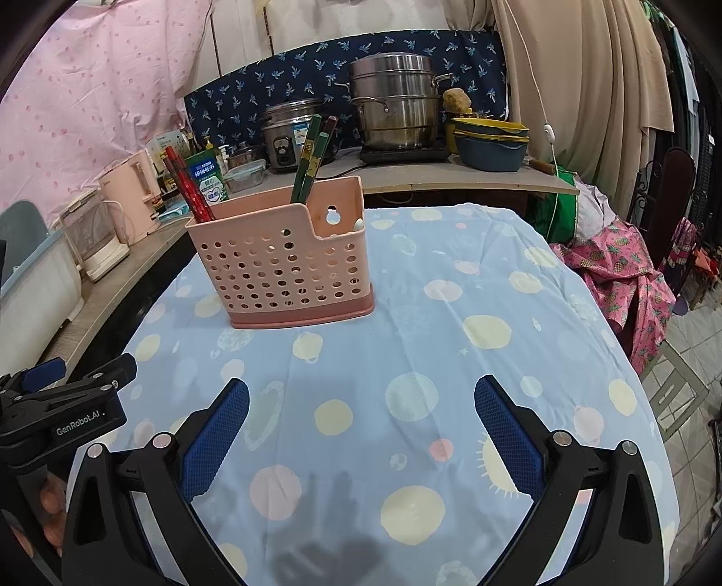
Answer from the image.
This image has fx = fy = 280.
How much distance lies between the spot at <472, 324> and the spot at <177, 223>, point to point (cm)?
74.7 cm.
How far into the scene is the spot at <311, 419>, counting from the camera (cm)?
22.9 cm.
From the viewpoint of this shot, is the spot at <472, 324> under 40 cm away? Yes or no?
Yes.
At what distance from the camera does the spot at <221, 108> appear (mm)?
932 mm.
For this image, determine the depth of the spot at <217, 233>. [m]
0.242 m.
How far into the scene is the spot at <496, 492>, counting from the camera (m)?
0.157 m.
